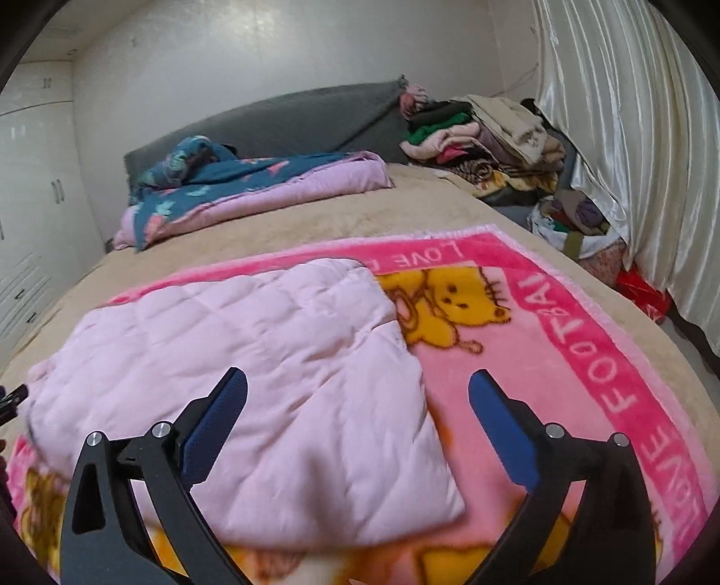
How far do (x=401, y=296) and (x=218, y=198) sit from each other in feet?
3.227

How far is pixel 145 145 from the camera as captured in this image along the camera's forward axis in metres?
1.516

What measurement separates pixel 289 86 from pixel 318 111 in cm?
37.6

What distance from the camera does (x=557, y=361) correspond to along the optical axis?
9.44 inches

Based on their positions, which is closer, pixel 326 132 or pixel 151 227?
pixel 151 227

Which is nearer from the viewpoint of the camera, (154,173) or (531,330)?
(531,330)

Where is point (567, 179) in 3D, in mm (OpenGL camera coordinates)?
(1211, 667, -1155)

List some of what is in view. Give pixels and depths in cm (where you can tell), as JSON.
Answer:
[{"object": "bag", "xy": [572, 221], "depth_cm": 98.6}, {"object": "printed bear", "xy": [450, 302], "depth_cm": 35.8}, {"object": "curtain", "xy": [630, 158]}]

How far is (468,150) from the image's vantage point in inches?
48.21

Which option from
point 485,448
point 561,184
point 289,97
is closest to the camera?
point 485,448

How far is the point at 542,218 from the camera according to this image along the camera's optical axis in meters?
1.134

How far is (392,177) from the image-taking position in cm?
122.8

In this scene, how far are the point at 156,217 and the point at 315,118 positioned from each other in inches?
45.94

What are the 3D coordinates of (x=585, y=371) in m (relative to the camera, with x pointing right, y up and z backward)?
(0.249, -0.084, -0.218)

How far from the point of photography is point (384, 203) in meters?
0.865

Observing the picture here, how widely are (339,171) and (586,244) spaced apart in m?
1.148

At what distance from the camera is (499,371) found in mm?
248

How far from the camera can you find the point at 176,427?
0.067 m
